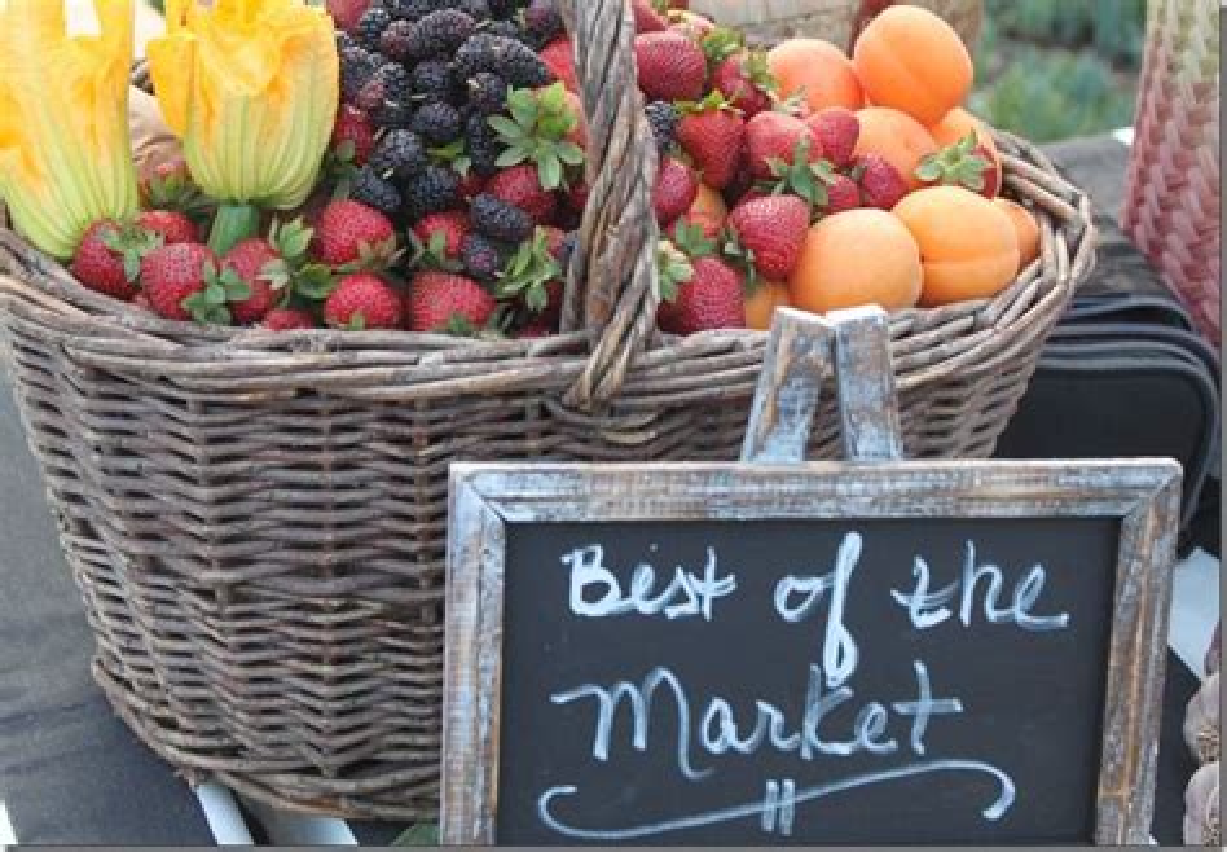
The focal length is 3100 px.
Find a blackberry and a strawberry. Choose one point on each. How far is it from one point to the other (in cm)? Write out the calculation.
Blackberry: at (503, 60), depth ≈ 115.0 cm
Strawberry: at (713, 141), depth ≈ 119.9 cm
Offset across the image ≈ 8.3 cm
Depth offset = 119.9 − 115.0 = 4.9 cm
Total distance = √(offset across the image² + depth offset²) = √(8.3² + 4.9²) = 9.6 cm
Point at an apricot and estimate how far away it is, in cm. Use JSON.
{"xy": [961, 244], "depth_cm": 118.7}
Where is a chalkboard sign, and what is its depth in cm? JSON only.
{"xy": [806, 653], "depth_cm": 102.5}
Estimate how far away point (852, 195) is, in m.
1.214
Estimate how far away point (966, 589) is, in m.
1.023
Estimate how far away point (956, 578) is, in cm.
102.2
